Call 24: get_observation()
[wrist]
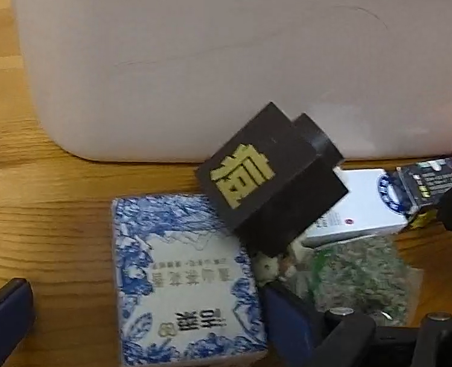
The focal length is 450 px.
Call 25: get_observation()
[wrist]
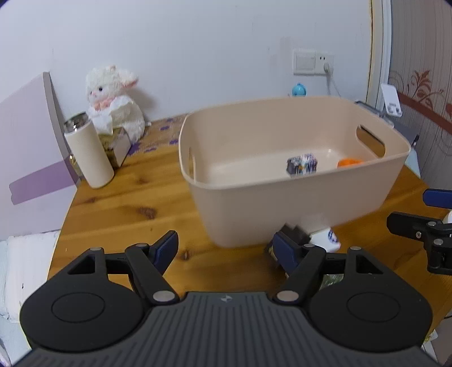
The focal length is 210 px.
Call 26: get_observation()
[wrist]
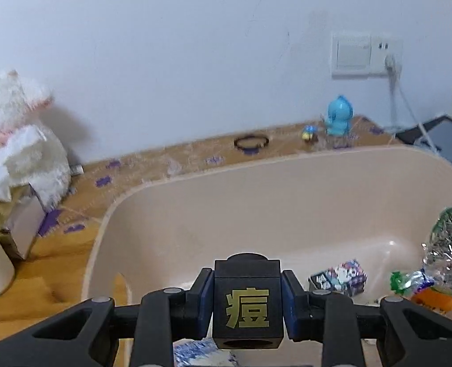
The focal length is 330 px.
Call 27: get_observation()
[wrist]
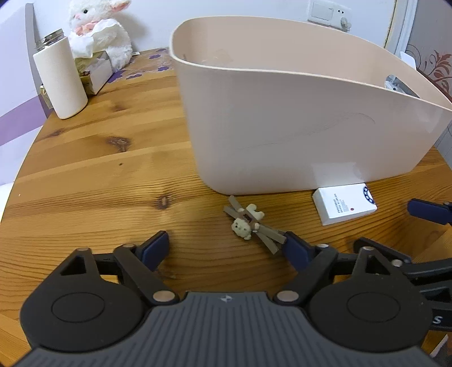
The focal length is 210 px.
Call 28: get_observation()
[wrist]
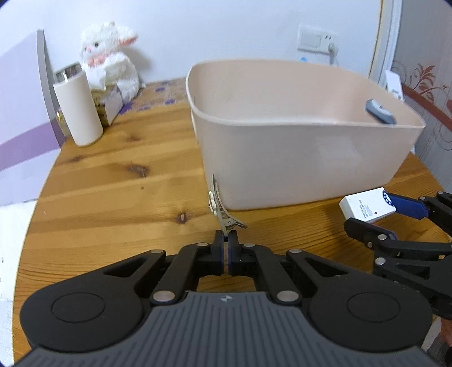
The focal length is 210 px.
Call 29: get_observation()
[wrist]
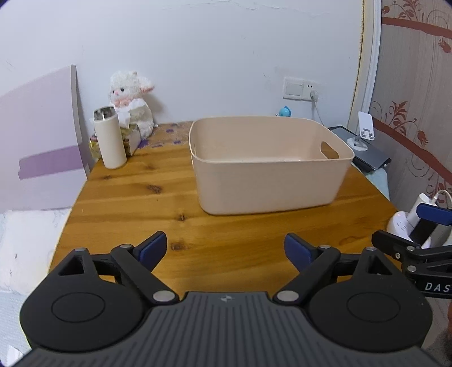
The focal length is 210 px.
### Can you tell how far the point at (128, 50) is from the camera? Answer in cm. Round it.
55

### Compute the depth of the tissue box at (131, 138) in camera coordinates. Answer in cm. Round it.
54

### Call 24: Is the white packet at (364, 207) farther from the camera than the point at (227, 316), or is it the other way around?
white packet at (364, 207)

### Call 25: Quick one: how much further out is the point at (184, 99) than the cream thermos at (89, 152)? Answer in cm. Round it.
27

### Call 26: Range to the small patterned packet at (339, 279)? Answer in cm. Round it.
28

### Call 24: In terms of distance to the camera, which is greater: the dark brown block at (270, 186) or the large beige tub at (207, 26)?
dark brown block

